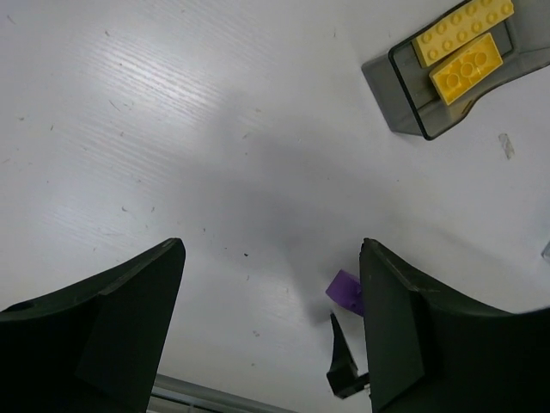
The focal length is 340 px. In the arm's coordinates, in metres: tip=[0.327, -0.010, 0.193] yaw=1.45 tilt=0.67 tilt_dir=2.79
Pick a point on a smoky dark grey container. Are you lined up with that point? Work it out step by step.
Smoky dark grey container: at (391, 95)
Where the gripper would land if lowered vertically: (236, 184)
Gap right in the image: about 0.130 m
Gap up in the image: about 0.080 m
Image right, in the arm's axes = (cos(yaw), sin(yaw)) = (cos(1.45), sin(1.45)) = (0.121, 0.993)
Image up, in the arm's axes = (-sin(yaw), cos(yaw)) = (-0.993, 0.121)
Move = gap right * image right + gap up * image up = 0.130 * (0.121, 0.993) + 0.080 * (-0.993, 0.121) = (-0.064, 0.139) m
Target = tip + move = (0.327, -0.010) + (-0.064, 0.139) = (0.263, 0.129) m
Length of the move = sqrt((-0.064)^2 + 0.139^2) = 0.153 m
Lined up (within 0.02 m)? 0.153 >= 0.02, so no
